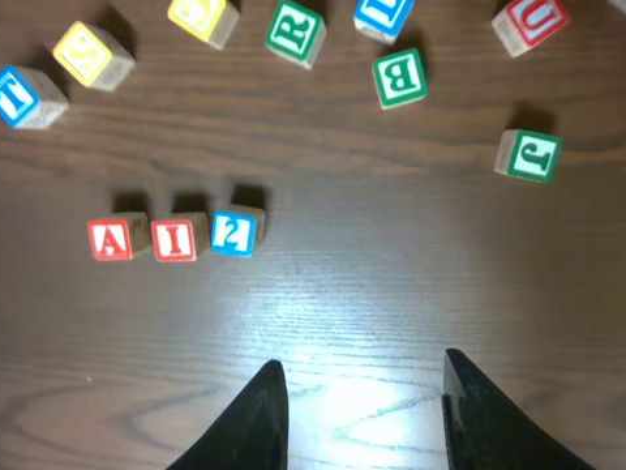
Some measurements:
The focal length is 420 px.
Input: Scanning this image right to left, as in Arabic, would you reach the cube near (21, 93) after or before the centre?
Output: after
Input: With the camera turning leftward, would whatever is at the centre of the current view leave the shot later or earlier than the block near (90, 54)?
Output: earlier
